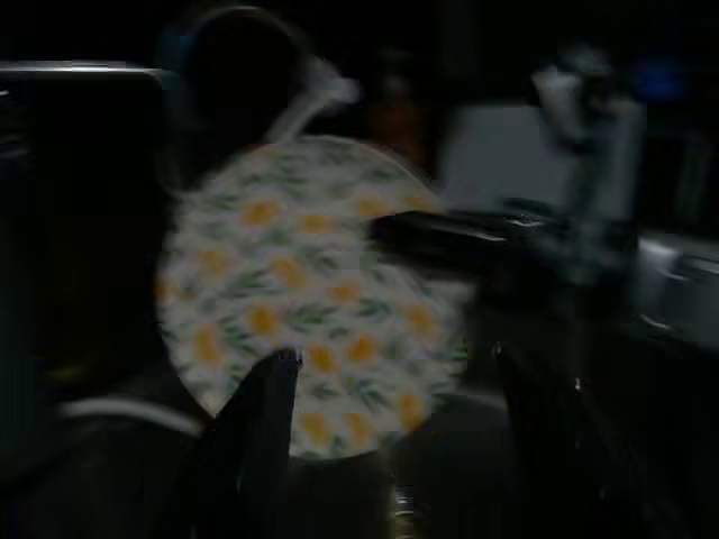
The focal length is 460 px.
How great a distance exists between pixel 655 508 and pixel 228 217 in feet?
0.92

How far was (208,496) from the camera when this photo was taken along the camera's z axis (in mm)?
64

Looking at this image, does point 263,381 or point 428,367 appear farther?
point 428,367

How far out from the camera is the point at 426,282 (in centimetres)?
28.1

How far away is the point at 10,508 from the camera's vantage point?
0.890ft

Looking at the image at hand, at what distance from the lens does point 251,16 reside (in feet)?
1.47

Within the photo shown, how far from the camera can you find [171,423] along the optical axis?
359 mm

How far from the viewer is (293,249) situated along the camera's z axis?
0.963 ft

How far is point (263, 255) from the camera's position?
0.30 metres

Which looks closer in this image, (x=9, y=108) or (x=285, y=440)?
(x=285, y=440)

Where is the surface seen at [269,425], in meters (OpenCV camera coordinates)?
(-0.017, 0.028, 0.081)

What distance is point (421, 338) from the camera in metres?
0.29

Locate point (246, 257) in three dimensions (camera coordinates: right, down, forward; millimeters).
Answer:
(-77, -7, 297)

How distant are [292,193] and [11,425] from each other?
0.22 m

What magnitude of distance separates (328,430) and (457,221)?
0.16 m

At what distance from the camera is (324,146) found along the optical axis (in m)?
0.29

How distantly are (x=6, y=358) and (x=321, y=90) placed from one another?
0.35 metres

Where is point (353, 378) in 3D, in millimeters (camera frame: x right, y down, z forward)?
(-7, 71, 294)

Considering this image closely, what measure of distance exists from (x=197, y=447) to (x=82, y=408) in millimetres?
312

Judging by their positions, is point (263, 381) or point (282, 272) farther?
point (282, 272)

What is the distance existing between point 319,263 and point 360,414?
102 mm
